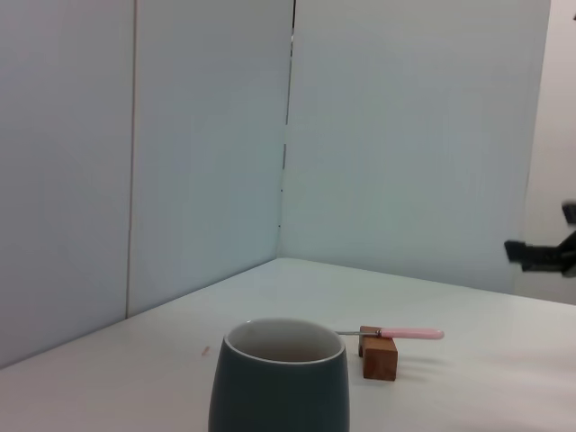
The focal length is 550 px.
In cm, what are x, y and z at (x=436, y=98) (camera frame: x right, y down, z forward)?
(24.9, -19.3, 88.7)

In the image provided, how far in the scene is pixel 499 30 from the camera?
84.4cm

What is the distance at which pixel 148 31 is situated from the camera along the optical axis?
0.604 metres

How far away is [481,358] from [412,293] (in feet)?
0.777

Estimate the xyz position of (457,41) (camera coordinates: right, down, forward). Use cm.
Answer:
(27.5, -27.7, 86.8)

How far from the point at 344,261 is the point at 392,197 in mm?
142

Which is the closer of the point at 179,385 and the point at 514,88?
the point at 179,385

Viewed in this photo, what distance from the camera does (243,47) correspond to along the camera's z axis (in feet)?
2.643

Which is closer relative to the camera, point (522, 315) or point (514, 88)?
point (522, 315)

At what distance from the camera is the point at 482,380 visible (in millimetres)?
526

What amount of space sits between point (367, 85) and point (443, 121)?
139mm

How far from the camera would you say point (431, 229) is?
0.909 meters

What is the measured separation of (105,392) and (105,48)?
1.073ft

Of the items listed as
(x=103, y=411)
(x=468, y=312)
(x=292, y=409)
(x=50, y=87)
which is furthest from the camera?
(x=468, y=312)

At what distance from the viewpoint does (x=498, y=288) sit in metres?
0.873

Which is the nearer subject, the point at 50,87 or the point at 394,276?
the point at 50,87

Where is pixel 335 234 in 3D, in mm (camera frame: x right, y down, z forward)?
(95, 29, 972)

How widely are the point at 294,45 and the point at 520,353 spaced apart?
62.5 centimetres

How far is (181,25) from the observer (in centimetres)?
65.8

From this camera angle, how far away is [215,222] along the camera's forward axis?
2.580ft

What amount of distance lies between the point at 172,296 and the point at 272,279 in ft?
0.609

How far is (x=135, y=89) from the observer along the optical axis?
595 mm

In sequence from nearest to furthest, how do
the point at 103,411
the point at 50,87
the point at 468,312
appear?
the point at 103,411 < the point at 50,87 < the point at 468,312
